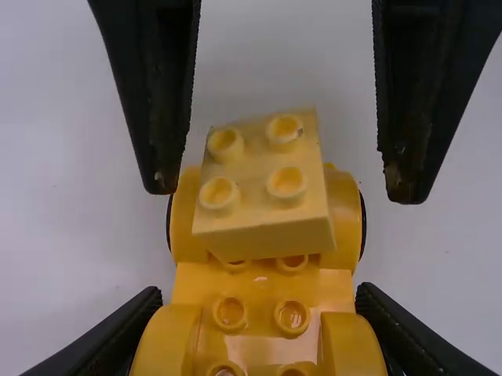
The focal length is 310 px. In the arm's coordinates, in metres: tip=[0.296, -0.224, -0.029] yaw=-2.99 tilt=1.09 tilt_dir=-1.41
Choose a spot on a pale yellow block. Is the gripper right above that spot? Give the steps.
Pale yellow block: pixel (263, 180)
Spot straight below the gripper: (259, 301)
Gap right in the picture ~ 0.001 m
Gap up in the picture ~ 0.020 m
Picture right, in the arm's axes = (cos(yaw), sin(yaw)) = (cos(-2.99), sin(-2.99)) = (-0.989, -0.151)
Picture up, in the arm's axes = (-sin(yaw), cos(yaw)) = (0.151, -0.989)
Move = gap right * picture right + gap up * picture up = 0.001 * (-0.989, -0.151) + 0.020 * (0.151, -0.989) = (0.002, -0.020) m
Goal = tip + move = (0.296, -0.224) + (0.002, -0.020) = (0.298, -0.244) m
Distance to move = sqrt(0.002**2 + (-0.020)**2) = 0.02010 m
Lined up (within 0.02 m)? 0.02010 >= 0.02, so no
